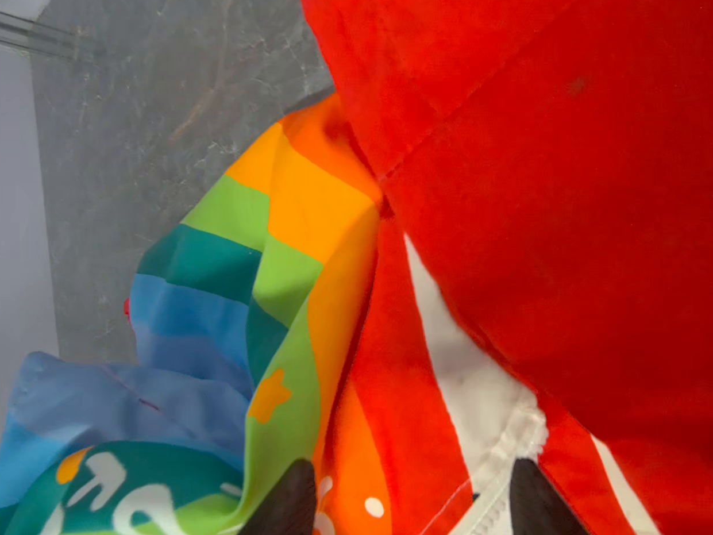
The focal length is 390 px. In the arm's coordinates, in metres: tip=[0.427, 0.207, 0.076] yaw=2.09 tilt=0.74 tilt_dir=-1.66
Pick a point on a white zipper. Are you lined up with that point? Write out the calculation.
White zipper: pixel (476, 524)
Where the gripper would land if it went straight down: (471, 425)
Offset right in the picture ~ 0.003 m
Offset up in the picture ~ -0.026 m
Picture right, in the arm's axes = (cos(yaw), sin(yaw)) = (cos(2.09), sin(2.09)) = (-0.496, 0.868)
Picture up, in the arm's axes = (-sin(yaw), cos(yaw)) = (-0.868, -0.496)
Move = offset right * picture right + offset up * picture up = 0.003 * (-0.496, 0.868) + (-0.026) * (-0.868, -0.496) = (0.021, 0.015) m
Goal = tip + move = (0.427, 0.207) + (0.021, 0.015) = (0.448, 0.222) m
Length of the move = sqrt(0.021**2 + 0.015**2) = 0.026 m
Lined up (within 0.02 m)? 0.026 >= 0.02, so no
